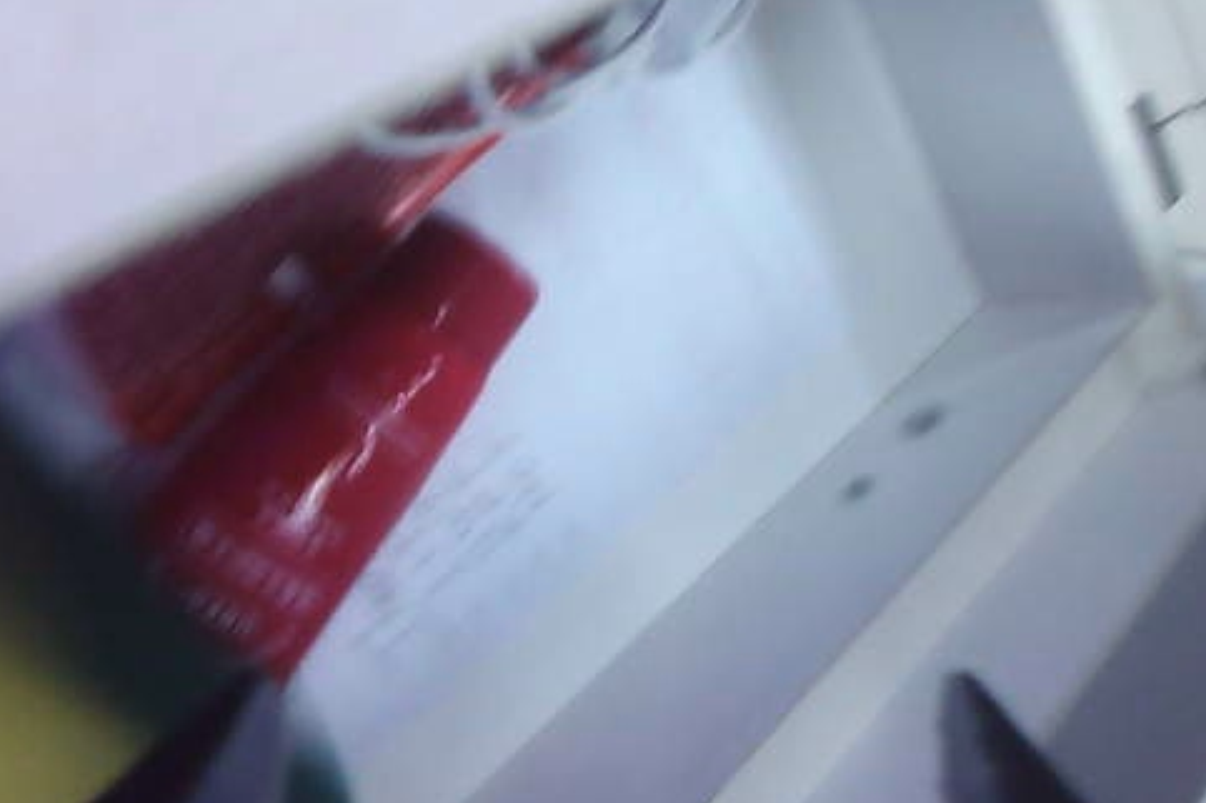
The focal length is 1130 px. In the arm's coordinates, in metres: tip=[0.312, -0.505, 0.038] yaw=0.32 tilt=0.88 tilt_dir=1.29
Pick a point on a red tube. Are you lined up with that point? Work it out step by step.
Red tube: pixel (331, 446)
Spot straight below the gripper: (215, 546)
Offset right in the image ≈ 0.019 m
Offset up in the image ≈ 0.019 m
Image right, in the arm's axes = (cos(yaw), sin(yaw)) = (cos(0.32), sin(0.32)) = (0.949, 0.315)
Image up, in the arm's axes = (-sin(yaw), cos(yaw)) = (-0.315, 0.949)
Move = offset right * image right + offset up * image up = 0.019 * (0.949, 0.315) + 0.019 * (-0.315, 0.949) = (0.012, 0.024) m
Target = tip + move = (0.312, -0.505) + (0.012, 0.024) = (0.324, -0.481) m
Length of the move = sqrt(0.012^2 + 0.024^2) = 0.027 m
Lined up (within 0.02 m)? 0.027 >= 0.02, so no
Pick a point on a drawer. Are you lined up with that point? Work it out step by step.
Drawer: pixel (947, 456)
Spot straight below the gripper: (215, 546)
Offset right in the image ≈ 0.188 m
Offset up in the image ≈ 0.021 m
Image right, in the arm's axes = (cos(yaw), sin(yaw)) = (cos(0.32), sin(0.32)) = (0.949, 0.315)
Image up, in the arm's axes = (-sin(yaw), cos(yaw)) = (-0.315, 0.949)
Move = offset right * image right + offset up * image up = 0.188 * (0.949, 0.315) + 0.021 * (-0.315, 0.949) = (0.172, 0.079) m
Target = tip + move = (0.312, -0.505) + (0.172, 0.079) = (0.484, -0.426) m
Length of the move = sqrt(0.172^2 + 0.079^2) = 0.189 m
Lined up (within 0.02 m)? 0.189 >= 0.02, so no
